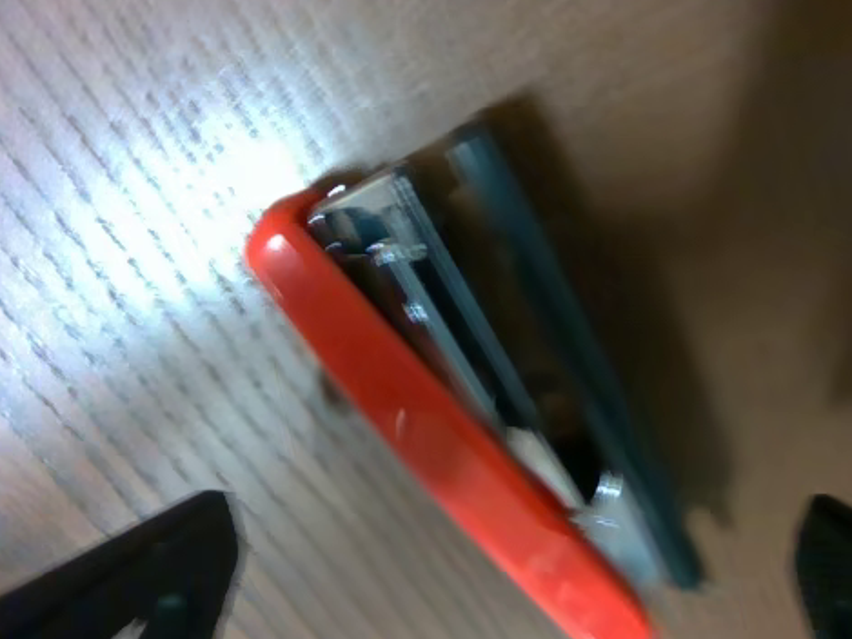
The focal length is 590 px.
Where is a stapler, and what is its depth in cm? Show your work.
Location: (404, 262)
Edge pixels: (401, 458), (596, 343)
Apparent span = sqrt((596 - 401)^2 + (458 - 343)^2) = 226 px
Actual span: about 3.6 cm
Distance from the camera = focal length * actual span / apparent span = 590 * 3.6 / 226 = 9.4 cm
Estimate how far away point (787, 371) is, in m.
0.11
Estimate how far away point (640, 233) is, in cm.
10.2
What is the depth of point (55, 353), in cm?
10.9
